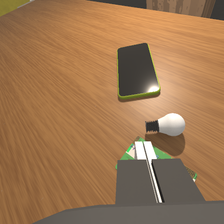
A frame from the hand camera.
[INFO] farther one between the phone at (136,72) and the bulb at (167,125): the phone
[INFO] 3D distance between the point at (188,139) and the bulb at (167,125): 0.040 meters
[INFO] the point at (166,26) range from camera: 0.320 meters
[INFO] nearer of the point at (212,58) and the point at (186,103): the point at (186,103)
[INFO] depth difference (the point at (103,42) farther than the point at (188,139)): 0.192 meters
